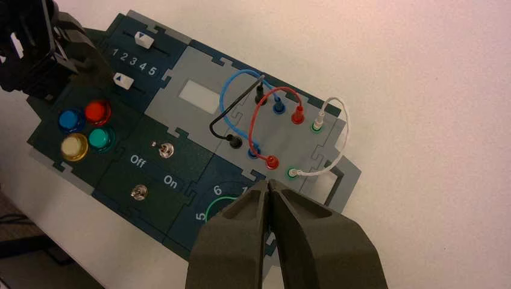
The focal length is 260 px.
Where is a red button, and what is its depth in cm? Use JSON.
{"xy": [98, 111], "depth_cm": 29.4}
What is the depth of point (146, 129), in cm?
29.3
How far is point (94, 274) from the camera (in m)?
0.348
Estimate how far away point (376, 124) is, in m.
0.355
